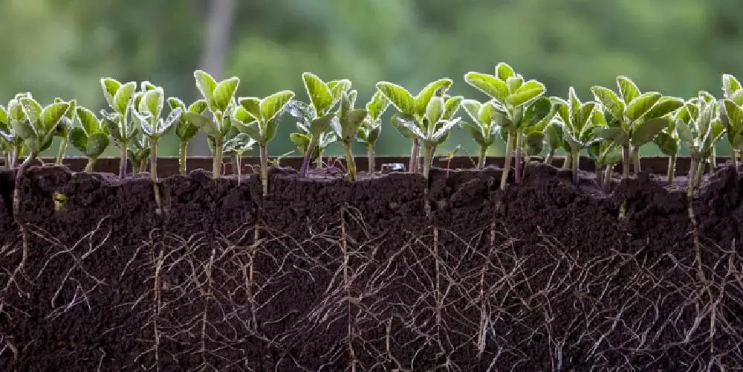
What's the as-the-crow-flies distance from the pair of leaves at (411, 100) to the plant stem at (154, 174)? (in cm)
14.4 cm.
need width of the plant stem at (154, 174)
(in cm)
0.4 cm.
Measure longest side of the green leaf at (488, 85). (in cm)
2.5 cm.
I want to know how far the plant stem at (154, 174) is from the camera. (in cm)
56.3 cm.
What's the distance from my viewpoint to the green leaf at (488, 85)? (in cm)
54.9 cm.
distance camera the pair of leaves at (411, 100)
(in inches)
22.3 in.
